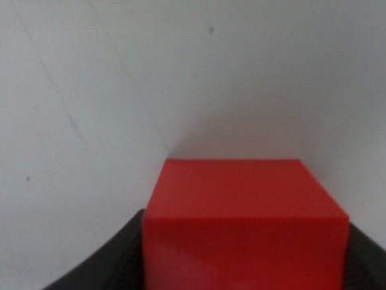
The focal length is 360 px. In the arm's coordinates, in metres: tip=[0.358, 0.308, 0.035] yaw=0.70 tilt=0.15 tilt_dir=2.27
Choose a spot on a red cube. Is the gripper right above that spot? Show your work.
Red cube: pixel (244, 213)
Where the gripper would land: (236, 241)
Gap right in the image ≈ 0.001 m
Gap up in the image ≈ 0.017 m
Image right, in the arm's axes = (cos(yaw), sin(yaw)) = (cos(0.70), sin(0.70)) = (0.765, 0.644)
Image up, in the arm's axes = (-sin(yaw), cos(yaw)) = (-0.644, 0.765)
Move = gap right · image right + gap up · image up = 0.001 · (0.765, 0.644) + 0.017 · (-0.644, 0.765) = (-0.010, 0.014) m
Target = tip + move = (0.358, 0.308) + (-0.010, 0.014) = (0.348, 0.322) m
Length of the move = √((-0.010)² + 0.014²) = 0.017 m
Lined up (within 0.02 m)? 0.017 < 0.02, so yes
